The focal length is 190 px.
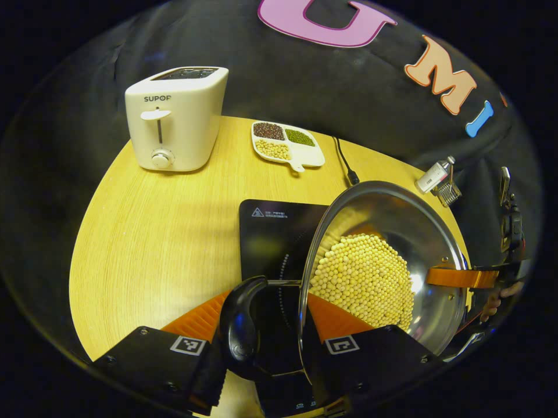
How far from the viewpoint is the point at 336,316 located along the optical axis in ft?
0.300

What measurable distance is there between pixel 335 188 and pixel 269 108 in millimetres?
281

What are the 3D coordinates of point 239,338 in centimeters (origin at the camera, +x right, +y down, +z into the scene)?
(-2.0, 8.0, 7.6)

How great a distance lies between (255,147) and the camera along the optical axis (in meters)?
0.329

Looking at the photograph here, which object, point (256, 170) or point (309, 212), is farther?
point (256, 170)

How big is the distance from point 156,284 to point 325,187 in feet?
1.076

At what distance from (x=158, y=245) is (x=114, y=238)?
0.070m

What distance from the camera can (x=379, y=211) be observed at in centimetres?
20.4

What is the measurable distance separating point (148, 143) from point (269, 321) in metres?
0.279

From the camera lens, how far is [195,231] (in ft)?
0.710

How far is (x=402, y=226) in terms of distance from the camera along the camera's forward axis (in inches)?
8.47

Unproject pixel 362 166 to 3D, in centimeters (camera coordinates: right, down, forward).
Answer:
(22.4, -12.9, 44.9)

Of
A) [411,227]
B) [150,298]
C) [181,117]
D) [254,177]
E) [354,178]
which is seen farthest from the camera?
[354,178]

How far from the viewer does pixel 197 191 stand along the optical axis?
0.825 ft

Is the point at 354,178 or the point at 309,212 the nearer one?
the point at 309,212

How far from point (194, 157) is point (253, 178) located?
10.5 cm

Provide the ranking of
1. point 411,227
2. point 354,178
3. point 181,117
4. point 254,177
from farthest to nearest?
1. point 354,178
2. point 254,177
3. point 411,227
4. point 181,117

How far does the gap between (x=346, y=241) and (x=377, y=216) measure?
0.055 m

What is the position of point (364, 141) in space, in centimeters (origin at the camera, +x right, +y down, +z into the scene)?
(27.6, -24.4, 51.7)

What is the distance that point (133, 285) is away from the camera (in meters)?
0.148

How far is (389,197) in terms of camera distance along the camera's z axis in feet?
0.620

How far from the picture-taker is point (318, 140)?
0.453 metres

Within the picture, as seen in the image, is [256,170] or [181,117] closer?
[181,117]
